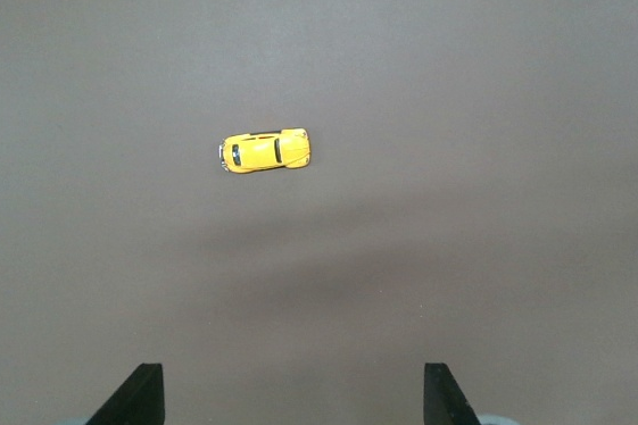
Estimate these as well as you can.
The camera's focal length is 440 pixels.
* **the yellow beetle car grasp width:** 4 centimeters
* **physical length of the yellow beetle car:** 11 centimeters
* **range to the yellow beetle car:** 53 centimeters
